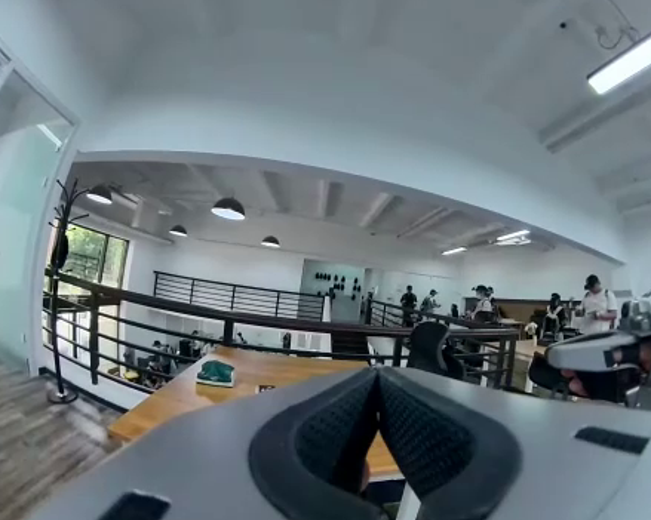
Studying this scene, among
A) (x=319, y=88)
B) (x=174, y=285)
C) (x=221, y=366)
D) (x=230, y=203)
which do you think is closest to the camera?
(x=221, y=366)

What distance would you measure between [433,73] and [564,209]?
2386mm

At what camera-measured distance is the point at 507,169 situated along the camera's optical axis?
5.889ft

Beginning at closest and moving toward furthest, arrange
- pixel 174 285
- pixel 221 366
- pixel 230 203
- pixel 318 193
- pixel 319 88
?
1. pixel 221 366
2. pixel 319 88
3. pixel 230 203
4. pixel 318 193
5. pixel 174 285

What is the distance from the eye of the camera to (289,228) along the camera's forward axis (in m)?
7.16

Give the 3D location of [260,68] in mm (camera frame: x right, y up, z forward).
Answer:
(-709, 1805, 1775)

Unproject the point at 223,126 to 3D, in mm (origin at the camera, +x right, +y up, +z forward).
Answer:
(-879, 1080, 1671)

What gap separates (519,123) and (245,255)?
24.441 ft

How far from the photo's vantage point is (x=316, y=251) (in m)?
7.14

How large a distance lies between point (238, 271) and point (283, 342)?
2.67 m

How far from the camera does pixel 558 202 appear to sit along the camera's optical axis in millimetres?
1804

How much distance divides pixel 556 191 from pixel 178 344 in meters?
11.23

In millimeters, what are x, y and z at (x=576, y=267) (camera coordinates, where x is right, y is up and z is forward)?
(5525, -153, 3044)

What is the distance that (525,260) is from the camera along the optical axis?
4.39m

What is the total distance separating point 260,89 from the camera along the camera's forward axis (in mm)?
1740

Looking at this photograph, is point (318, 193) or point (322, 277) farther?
point (322, 277)

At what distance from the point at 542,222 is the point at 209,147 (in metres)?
3.34

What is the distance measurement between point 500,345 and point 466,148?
2058 mm

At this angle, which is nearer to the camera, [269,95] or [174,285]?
[269,95]

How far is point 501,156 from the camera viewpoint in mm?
1814

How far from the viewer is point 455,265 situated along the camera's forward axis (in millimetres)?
6801

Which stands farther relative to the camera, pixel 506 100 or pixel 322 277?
pixel 322 277

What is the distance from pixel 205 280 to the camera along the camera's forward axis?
22.919 feet
